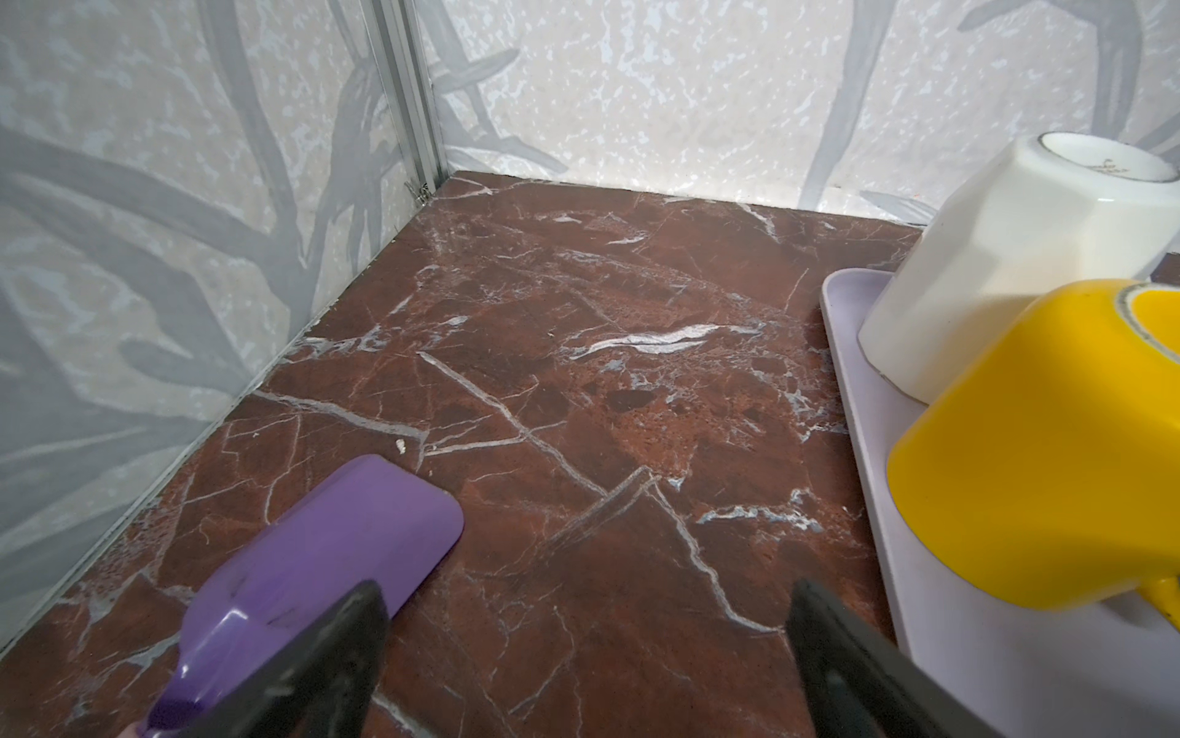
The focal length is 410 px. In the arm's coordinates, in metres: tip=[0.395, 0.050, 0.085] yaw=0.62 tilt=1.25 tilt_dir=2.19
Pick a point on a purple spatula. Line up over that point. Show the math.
Purple spatula: pixel (375, 526)
Where the gripper would land: (584, 682)
Error right in the picture ≈ -0.087 m
Error up in the picture ≈ 0.049 m
Picture right, in the arm's axes = (cos(yaw), sin(yaw)) = (cos(0.62), sin(0.62)) = (0.814, 0.581)
Picture up, in the arm's axes = (-sin(yaw), cos(yaw)) = (-0.581, 0.814)
Move = error right · picture right + error up · picture up = -0.087 · (0.814, 0.581) + 0.049 · (-0.581, 0.814) = (-0.099, -0.011) m
Goal = tip + move = (0.395, 0.050) + (-0.099, -0.011) = (0.296, 0.039) m
Length of the move = √((-0.099)² + (-0.011)²) = 0.100 m
Lined up before moving (within 0.02 m)? 0.100 ≥ 0.02, so no
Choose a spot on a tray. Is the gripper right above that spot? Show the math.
Tray: pixel (1075, 672)
Where the gripper would land: (584, 682)
Error right in the picture ≈ 0.182 m
Error up in the picture ≈ 0.002 m
Picture right, in the arm's axes = (cos(yaw), sin(yaw)) = (cos(0.62), sin(0.62)) = (0.814, 0.581)
Picture up, in the arm's axes = (-sin(yaw), cos(yaw)) = (-0.581, 0.814)
Move = error right · picture right + error up · picture up = 0.182 · (0.814, 0.581) + 0.002 · (-0.581, 0.814) = (0.147, 0.107) m
Goal = tip + move = (0.395, 0.050) + (0.147, 0.107) = (0.542, 0.157) m
Length of the move = √(0.147² + 0.107²) = 0.182 m
Lined up (within 0.02 m)? 0.182 ≥ 0.02, so no
